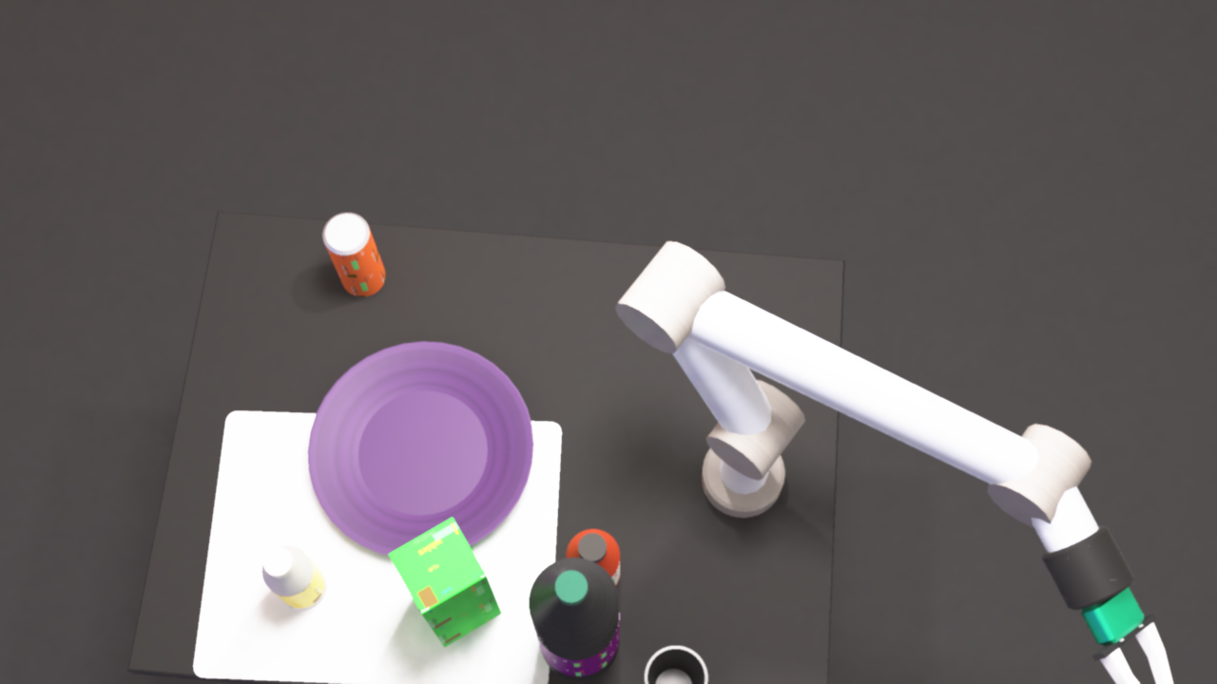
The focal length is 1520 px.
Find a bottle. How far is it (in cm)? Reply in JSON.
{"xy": [294, 578], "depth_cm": 160.1}
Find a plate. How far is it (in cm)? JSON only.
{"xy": [420, 446], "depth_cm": 176.6}
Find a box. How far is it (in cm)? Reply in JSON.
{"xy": [446, 582], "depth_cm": 150.3}
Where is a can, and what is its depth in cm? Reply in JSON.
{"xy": [354, 254], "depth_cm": 171.5}
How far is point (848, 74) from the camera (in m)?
2.865
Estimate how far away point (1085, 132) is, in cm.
281.9
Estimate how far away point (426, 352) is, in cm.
179.0
